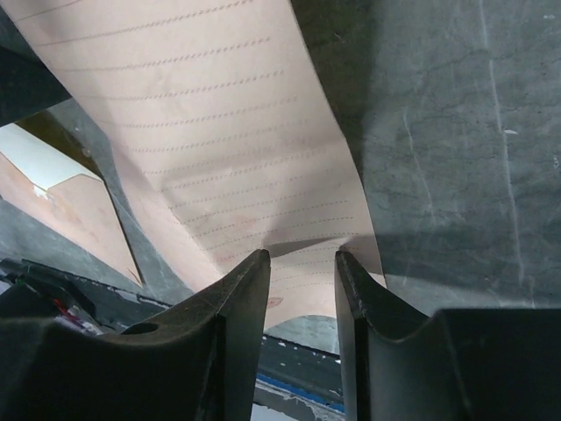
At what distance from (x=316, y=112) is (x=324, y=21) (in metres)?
0.023

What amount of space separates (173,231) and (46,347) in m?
0.155

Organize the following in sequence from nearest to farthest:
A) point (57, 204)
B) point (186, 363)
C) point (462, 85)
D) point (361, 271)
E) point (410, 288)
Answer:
point (186, 363) < point (462, 85) < point (361, 271) < point (410, 288) < point (57, 204)

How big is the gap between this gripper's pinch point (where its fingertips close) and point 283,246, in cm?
1.0

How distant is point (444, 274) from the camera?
4.97 inches

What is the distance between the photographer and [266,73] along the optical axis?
3.91 inches

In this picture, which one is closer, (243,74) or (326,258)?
(243,74)

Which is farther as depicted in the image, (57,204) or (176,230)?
(57,204)

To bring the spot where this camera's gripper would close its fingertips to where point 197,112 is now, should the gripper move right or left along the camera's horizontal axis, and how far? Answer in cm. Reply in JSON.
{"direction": "left", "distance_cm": 3.3}

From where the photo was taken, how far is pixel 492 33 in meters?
0.076

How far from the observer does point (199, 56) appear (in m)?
0.102

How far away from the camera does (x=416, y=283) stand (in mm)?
137

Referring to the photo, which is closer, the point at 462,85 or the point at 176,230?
the point at 462,85

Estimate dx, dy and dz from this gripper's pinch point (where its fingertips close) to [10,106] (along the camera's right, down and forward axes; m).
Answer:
(-0.124, -0.063, 0.024)

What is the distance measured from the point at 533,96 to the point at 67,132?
0.212 metres

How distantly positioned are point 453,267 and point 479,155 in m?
0.045

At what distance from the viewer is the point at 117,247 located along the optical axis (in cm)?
27.8

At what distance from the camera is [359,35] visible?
0.092m

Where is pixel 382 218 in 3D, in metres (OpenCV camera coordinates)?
(0.035, 0.003, 0.126)

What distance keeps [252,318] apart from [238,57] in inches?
2.88

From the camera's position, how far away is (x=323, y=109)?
0.345ft

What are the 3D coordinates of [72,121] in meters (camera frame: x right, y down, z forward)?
(-0.103, -0.044, 0.199)

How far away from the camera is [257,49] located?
9.5cm

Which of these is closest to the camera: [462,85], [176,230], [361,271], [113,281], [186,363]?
[186,363]

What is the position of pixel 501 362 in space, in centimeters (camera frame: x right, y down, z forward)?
(1.8, 1.2, 2.9)

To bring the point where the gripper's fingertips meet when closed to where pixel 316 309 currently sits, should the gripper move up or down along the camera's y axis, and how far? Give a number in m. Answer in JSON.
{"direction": "down", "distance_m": 0.029}

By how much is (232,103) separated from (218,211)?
51 mm
